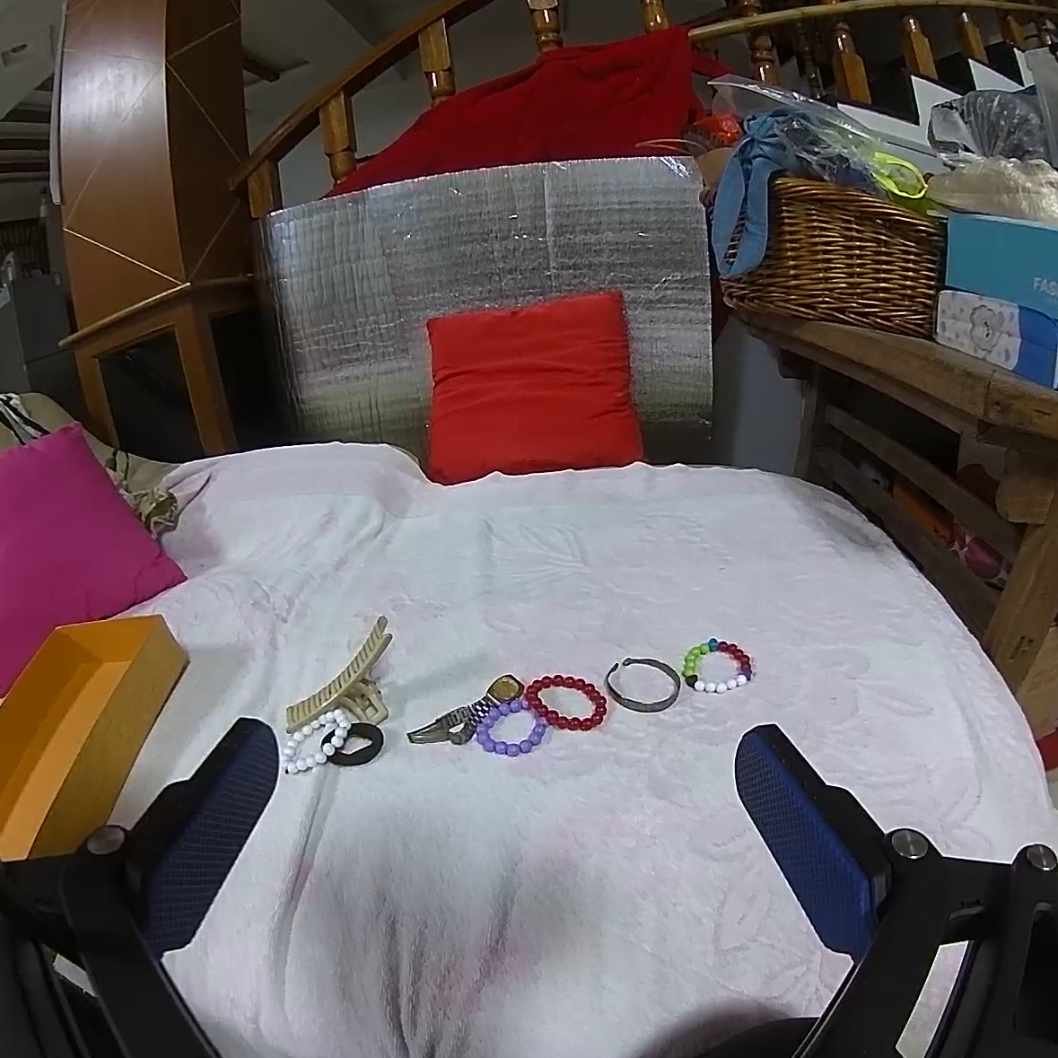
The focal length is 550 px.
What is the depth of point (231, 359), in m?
1.09
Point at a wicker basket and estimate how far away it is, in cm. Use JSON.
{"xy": [835, 253], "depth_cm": 58.3}
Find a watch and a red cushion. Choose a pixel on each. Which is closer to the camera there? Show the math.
Watch: pixel (462, 720), depth ≈ 42.2 cm
Red cushion: pixel (534, 392), depth ≈ 100.5 cm
Comparison: 42.2 < 100.5
Answer: watch
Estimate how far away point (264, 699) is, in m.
0.48
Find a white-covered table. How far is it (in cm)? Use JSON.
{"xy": [538, 917], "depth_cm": 27.6}
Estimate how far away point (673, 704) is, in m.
0.41
